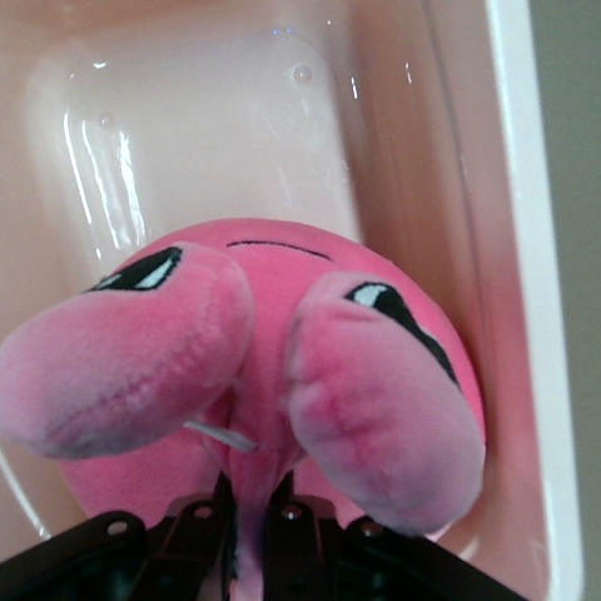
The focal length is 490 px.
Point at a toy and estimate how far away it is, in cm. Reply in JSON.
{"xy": [267, 376], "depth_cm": 11.9}
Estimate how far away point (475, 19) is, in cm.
15.2
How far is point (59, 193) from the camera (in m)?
0.270
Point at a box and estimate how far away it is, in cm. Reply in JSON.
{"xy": [517, 251], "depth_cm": 15.5}
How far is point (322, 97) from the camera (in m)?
0.268
